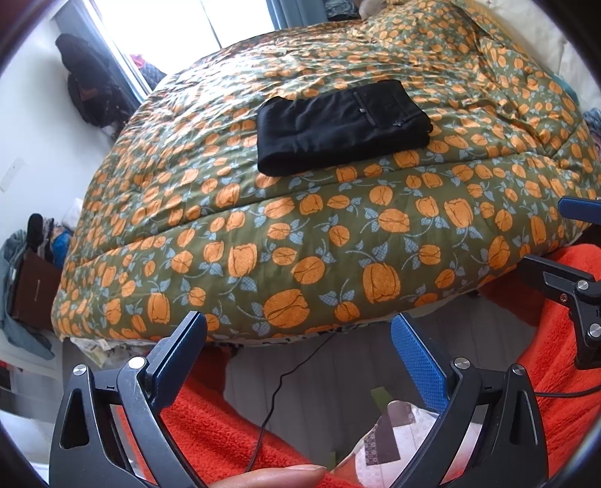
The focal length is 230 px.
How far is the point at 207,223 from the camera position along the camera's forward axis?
1.187ft

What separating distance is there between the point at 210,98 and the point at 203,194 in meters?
0.521

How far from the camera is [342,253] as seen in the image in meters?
0.286

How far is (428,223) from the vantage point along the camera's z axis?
0.896ft

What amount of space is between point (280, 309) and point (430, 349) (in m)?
0.217

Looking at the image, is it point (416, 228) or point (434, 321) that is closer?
point (416, 228)

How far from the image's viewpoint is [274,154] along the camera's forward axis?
1.102 ft

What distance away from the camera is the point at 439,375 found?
0.198ft

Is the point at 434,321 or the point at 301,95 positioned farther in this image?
the point at 434,321

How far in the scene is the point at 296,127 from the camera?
0.397 meters

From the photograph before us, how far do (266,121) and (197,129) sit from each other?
0.263 m

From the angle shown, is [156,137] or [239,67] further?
[239,67]

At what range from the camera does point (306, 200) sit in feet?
1.100

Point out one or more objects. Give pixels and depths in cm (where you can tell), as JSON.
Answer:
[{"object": "black pants", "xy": [338, 126], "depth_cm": 37.0}, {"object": "flowered quilt", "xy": [338, 240], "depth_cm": 29.5}, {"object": "black cable", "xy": [272, 404]}]

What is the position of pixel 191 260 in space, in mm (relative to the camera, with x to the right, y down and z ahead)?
(-161, 18, 325)

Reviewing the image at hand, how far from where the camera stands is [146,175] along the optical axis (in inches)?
20.10

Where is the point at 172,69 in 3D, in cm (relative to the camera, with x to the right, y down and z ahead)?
(-177.2, -254.8, 218.1)

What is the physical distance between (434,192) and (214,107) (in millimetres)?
649
